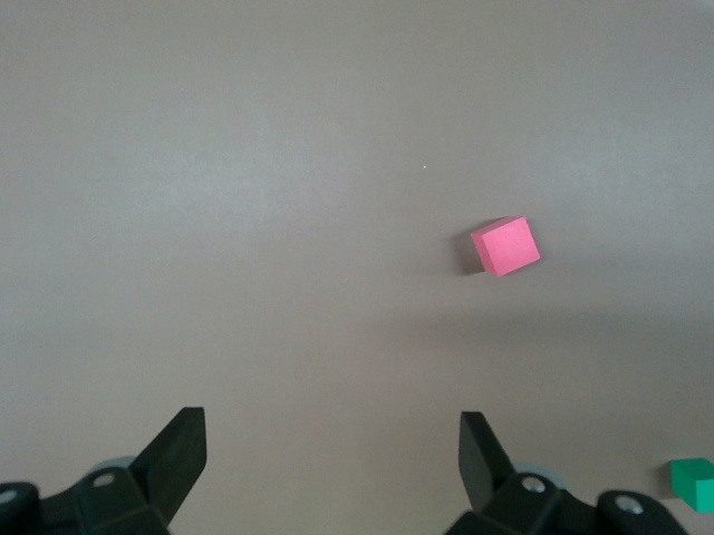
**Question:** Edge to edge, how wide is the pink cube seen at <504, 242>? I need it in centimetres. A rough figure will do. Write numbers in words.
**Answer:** seven centimetres

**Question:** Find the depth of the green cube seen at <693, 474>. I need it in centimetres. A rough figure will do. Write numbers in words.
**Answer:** sixty-one centimetres

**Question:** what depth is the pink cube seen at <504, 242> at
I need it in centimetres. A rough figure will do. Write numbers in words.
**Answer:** fifty-five centimetres

